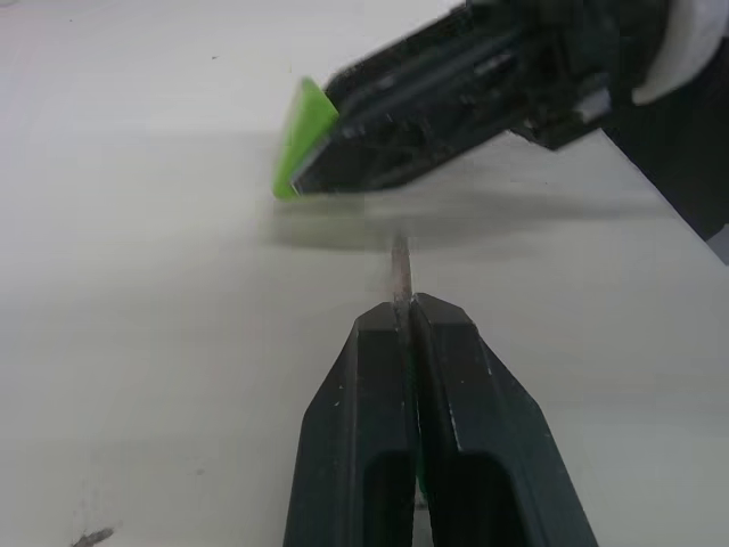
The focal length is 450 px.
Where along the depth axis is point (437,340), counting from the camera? 7.2 centimetres
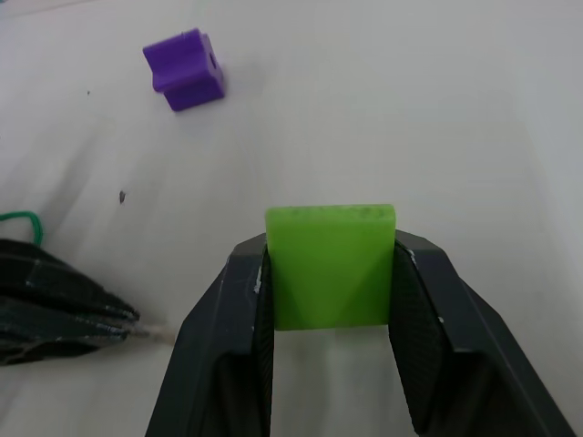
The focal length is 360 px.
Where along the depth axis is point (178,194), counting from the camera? 15.4 centimetres
